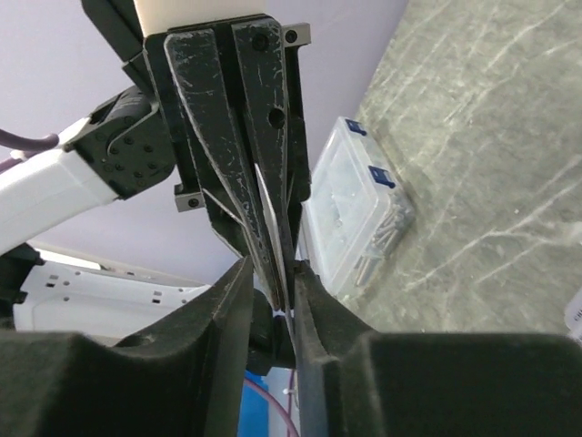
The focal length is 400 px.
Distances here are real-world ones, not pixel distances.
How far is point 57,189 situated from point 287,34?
21.5 centimetres

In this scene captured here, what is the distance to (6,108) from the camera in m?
0.571

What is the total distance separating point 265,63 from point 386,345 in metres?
0.158

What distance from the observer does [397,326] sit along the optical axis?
370 millimetres

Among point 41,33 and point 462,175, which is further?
point 41,33

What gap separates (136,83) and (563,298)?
29.3cm

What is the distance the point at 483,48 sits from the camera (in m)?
0.343

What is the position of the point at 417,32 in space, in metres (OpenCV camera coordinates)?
(0.149, -0.219, 0.462)

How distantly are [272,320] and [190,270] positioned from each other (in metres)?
0.363

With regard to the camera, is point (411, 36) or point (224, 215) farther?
point (411, 36)

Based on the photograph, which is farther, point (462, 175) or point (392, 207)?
point (392, 207)

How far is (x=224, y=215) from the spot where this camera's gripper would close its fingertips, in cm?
7.3

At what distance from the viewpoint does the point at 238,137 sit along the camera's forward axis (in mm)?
171

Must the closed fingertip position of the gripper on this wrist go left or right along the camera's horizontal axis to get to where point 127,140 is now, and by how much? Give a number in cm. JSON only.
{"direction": "left", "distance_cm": 10.4}

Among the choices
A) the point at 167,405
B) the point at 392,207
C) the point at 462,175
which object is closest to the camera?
the point at 167,405

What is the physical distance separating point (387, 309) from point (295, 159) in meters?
0.234

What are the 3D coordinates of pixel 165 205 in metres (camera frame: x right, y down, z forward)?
(-0.225, -0.024, 0.701)

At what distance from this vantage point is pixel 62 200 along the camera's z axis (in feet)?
0.993

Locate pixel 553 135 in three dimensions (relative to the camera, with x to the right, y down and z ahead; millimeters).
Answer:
(171, -54, 256)

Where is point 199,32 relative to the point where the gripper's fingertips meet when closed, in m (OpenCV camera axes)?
(-0.031, -0.095, 0.012)

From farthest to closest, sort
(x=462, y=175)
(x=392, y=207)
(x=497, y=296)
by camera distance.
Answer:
(x=392, y=207) → (x=462, y=175) → (x=497, y=296)

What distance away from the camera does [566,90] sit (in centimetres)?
25.4

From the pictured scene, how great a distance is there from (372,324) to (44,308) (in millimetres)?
329

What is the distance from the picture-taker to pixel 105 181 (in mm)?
291

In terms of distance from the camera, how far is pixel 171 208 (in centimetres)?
70.5

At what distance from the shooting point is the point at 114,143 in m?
0.267

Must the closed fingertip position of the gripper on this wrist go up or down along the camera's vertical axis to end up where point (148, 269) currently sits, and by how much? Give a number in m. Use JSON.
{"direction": "down", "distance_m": 0.084}
